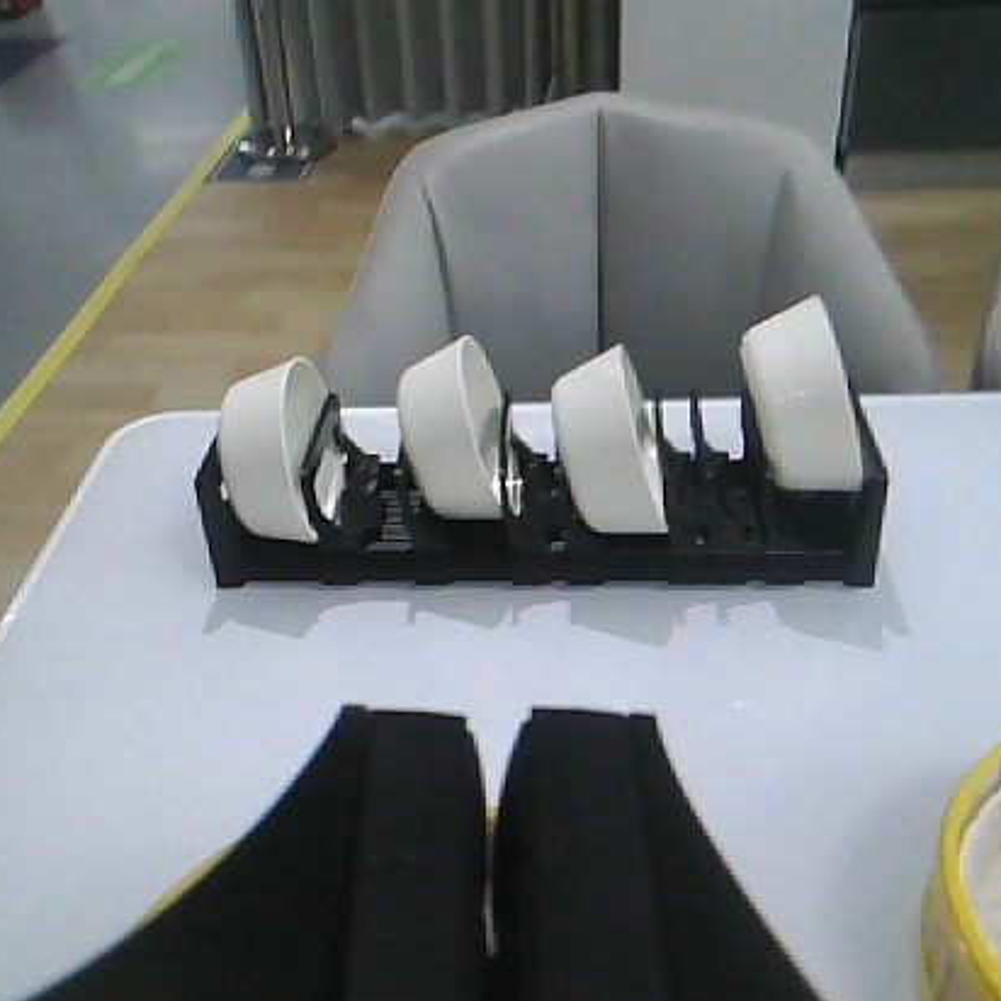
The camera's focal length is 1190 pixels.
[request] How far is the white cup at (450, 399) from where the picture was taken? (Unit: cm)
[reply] 69.5 cm
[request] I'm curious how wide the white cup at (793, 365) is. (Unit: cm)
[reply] 4.9 cm
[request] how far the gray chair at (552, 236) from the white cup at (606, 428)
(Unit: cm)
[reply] 37.6 cm
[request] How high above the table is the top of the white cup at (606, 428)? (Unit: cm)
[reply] 12.2 cm
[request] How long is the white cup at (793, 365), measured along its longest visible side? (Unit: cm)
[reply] 10.4 cm
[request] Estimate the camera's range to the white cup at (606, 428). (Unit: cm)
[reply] 66.8 cm
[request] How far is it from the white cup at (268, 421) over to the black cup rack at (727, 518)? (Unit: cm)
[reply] 28.3 cm
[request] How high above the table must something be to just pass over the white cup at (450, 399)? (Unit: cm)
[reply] 11.9 cm
